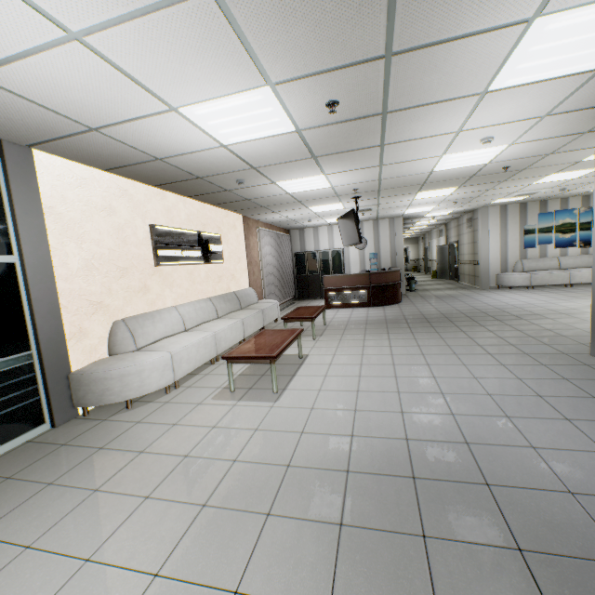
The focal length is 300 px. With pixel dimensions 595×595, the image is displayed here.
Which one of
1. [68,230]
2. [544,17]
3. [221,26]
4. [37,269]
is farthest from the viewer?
[68,230]

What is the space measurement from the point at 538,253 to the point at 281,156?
1208 centimetres

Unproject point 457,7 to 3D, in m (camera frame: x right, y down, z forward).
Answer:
(1.07, -1.93, 1.98)

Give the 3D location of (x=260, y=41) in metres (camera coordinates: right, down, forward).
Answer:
(-0.26, -1.83, 2.12)

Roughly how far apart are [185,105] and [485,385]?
4.59 metres

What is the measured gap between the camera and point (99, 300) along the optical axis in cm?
424

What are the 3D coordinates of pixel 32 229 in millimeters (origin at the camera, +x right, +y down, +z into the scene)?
(-3051, -786, 3420)

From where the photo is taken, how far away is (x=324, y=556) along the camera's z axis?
1729 mm

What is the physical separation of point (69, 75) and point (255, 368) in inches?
163

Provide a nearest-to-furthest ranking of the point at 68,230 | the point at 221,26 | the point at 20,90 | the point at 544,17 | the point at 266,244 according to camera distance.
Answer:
the point at 221,26, the point at 544,17, the point at 20,90, the point at 68,230, the point at 266,244

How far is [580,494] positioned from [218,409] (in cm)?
332

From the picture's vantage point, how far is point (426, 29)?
214 cm

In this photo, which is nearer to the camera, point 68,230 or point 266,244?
point 68,230

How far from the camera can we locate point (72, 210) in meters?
3.92

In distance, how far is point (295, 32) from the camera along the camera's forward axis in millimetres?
2066

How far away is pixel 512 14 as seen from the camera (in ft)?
6.81

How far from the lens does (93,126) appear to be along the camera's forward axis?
310 centimetres

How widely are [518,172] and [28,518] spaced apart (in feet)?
30.8

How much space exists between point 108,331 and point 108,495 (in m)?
2.57

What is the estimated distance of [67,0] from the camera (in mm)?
1691

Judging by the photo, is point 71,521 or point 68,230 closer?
point 71,521

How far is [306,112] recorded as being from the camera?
3.19m

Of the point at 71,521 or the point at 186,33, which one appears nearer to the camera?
the point at 186,33
